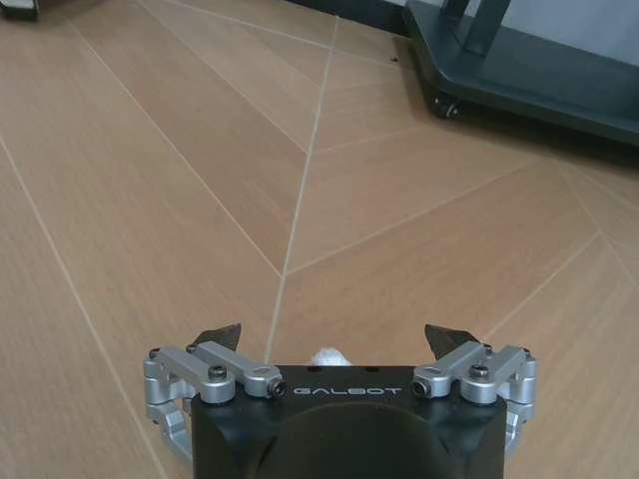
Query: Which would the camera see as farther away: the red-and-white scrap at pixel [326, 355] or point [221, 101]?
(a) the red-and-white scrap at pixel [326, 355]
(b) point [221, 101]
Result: b
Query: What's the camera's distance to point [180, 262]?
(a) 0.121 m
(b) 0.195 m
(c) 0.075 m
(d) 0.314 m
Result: d
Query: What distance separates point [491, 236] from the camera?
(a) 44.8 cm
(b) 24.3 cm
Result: a
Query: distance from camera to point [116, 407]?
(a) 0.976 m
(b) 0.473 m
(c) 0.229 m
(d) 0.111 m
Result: c
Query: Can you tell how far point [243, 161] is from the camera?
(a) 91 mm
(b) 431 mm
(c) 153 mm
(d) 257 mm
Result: b
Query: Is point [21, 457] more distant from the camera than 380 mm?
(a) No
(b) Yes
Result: a
